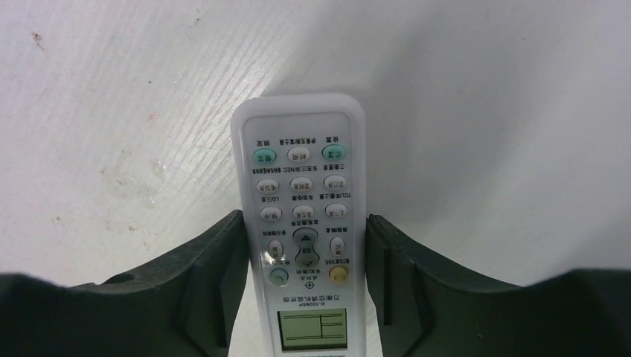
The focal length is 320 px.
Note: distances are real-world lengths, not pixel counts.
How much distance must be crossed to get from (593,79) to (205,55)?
0.519ft

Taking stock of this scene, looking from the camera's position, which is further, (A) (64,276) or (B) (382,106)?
(A) (64,276)

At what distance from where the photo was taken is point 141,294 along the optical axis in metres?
0.053

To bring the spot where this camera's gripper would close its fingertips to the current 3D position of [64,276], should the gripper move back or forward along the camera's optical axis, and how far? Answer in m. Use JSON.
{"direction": "forward", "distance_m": 0.024}

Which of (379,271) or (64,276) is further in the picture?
(64,276)

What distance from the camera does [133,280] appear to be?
68mm

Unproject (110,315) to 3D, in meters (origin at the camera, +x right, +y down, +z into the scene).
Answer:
(-0.031, 0.021, 0.048)

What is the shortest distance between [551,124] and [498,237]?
0.185ft

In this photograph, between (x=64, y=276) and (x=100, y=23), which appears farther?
(x=64, y=276)

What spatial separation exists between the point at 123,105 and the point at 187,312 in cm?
10.7

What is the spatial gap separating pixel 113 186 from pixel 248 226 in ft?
0.251

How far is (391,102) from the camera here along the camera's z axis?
136 mm

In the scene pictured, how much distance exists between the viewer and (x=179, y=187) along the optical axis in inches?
6.00

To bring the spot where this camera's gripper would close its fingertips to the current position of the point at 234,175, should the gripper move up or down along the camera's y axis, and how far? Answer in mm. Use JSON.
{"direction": "up", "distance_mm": 20}

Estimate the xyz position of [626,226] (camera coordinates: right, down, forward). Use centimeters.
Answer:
(14.8, 2.3, 15.1)

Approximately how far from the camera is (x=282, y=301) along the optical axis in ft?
0.456

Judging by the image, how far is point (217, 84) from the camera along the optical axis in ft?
0.446

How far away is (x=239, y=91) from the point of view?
0.137 m

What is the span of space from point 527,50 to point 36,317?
162 millimetres

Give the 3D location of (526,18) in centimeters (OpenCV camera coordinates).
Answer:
(8.2, -6.1, 12.3)

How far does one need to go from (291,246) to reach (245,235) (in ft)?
0.066

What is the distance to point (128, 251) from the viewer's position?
16.6 centimetres

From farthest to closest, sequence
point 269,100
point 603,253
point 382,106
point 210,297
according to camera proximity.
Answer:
point 603,253 → point 382,106 → point 269,100 → point 210,297

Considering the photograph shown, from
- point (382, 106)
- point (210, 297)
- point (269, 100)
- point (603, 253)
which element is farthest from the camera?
point (603, 253)

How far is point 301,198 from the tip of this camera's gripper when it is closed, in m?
0.028

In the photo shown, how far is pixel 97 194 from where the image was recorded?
0.510 feet

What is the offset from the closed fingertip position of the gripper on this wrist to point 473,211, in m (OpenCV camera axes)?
(0.078, -0.002, 0.002)
